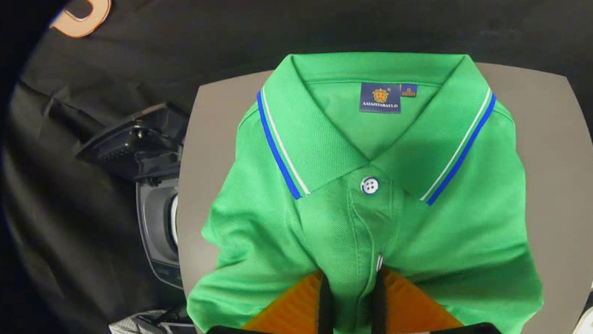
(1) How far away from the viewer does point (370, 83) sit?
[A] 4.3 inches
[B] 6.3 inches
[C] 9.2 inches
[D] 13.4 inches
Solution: [B]
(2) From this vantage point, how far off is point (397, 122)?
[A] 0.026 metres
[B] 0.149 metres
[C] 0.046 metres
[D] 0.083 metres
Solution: [B]
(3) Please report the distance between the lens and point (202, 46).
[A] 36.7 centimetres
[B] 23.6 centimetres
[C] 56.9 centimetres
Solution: [C]
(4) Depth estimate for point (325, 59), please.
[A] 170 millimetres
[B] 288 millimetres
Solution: [A]
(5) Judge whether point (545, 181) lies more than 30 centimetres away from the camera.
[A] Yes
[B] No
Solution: [B]
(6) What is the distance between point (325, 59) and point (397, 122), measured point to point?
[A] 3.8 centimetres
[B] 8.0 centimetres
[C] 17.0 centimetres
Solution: [B]
